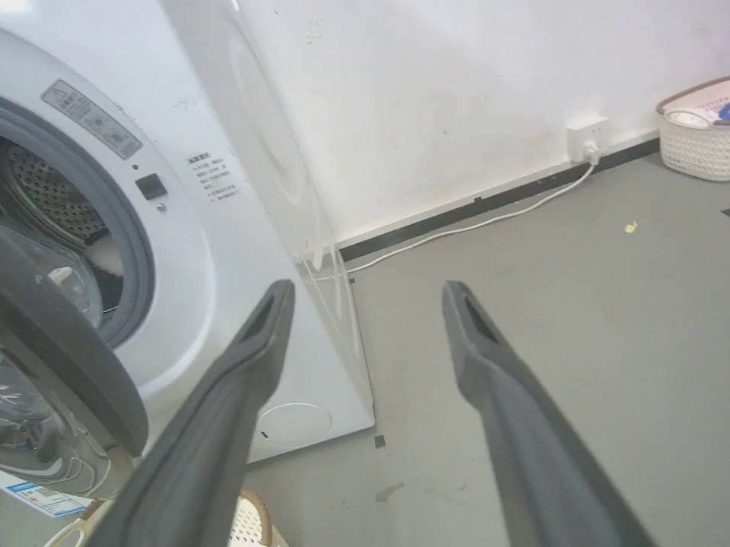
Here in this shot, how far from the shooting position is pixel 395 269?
958 millimetres

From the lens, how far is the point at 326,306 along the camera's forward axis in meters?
0.501

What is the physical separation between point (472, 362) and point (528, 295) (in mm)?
729

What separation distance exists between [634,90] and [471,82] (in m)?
0.419

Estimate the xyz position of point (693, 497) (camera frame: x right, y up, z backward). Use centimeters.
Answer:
(38.3, -26.3, -42.1)

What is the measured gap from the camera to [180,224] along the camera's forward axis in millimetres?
382

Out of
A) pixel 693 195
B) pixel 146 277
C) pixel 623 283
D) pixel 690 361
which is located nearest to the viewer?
pixel 146 277

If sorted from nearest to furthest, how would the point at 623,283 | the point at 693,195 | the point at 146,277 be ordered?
the point at 146,277, the point at 623,283, the point at 693,195

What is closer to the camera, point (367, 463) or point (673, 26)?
point (367, 463)

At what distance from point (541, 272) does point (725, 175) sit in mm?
483

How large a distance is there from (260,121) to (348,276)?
56.5 cm

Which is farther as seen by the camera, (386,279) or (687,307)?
(386,279)

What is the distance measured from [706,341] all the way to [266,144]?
0.704m

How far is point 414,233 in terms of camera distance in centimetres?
102.3

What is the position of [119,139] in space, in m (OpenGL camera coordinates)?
(-0.224, 0.123, -0.331)

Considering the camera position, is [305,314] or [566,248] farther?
[566,248]

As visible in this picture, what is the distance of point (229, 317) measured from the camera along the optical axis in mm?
431

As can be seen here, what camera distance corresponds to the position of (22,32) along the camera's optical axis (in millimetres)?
264

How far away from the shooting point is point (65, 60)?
278 mm

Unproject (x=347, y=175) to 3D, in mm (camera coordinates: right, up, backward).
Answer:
(-45, 243, -928)

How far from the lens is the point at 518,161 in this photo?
954 mm

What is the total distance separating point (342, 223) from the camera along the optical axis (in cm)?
99.9

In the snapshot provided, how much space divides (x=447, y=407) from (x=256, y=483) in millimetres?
336
